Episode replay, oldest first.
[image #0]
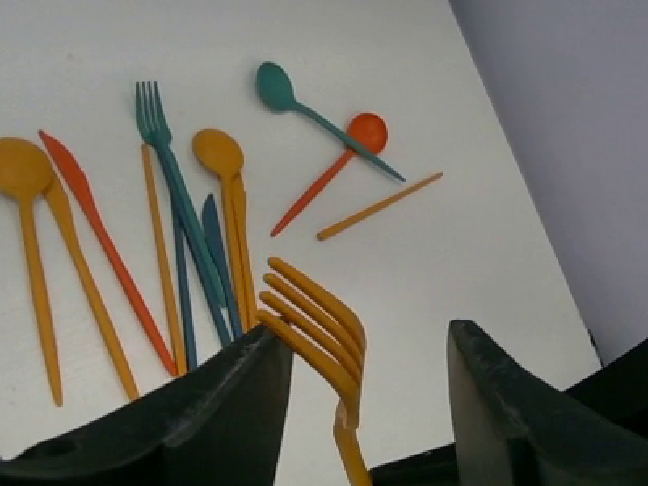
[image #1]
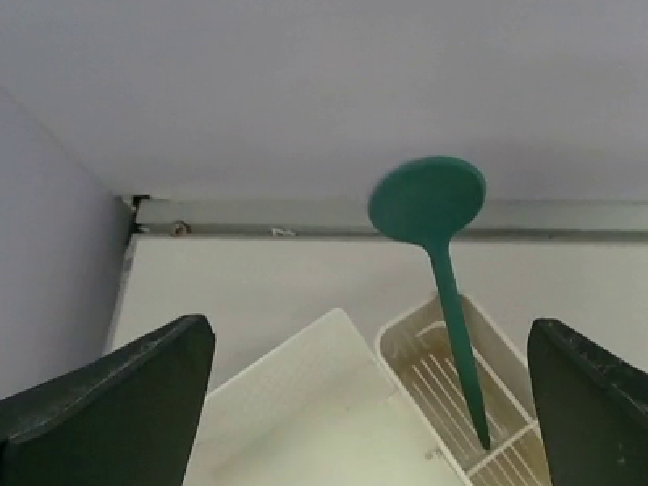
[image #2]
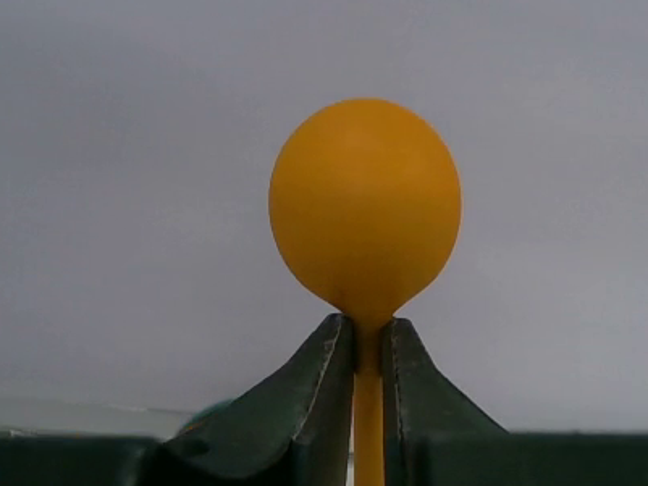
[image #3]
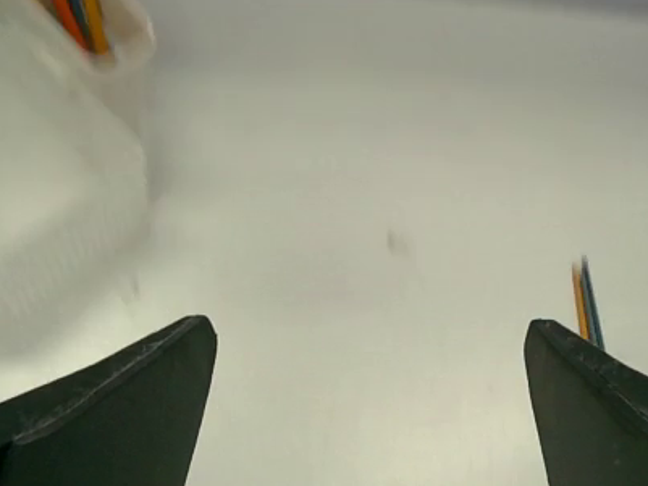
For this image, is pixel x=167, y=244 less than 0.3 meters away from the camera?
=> No
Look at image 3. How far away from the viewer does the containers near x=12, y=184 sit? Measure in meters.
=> Maybe 0.448 meters.
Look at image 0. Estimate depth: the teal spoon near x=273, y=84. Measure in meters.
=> That's 0.562 meters.
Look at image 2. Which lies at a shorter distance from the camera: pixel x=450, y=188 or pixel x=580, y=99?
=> That would be pixel x=450, y=188.
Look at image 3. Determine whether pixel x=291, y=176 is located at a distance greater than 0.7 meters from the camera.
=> No
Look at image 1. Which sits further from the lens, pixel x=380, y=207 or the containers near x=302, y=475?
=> That would be the containers near x=302, y=475.
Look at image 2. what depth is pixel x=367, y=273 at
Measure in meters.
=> The depth is 0.123 meters.
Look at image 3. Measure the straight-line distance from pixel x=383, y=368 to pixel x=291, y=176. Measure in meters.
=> Looks like 0.164 meters.
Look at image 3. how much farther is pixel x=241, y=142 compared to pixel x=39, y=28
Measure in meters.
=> Estimated 0.150 meters.
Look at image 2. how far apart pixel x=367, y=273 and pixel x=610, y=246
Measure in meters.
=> Just about 0.245 meters.
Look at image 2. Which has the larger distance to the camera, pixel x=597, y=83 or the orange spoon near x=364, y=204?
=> Pixel x=597, y=83, it's more distant.
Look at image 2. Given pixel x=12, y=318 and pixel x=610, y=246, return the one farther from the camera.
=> My answer is pixel x=12, y=318.
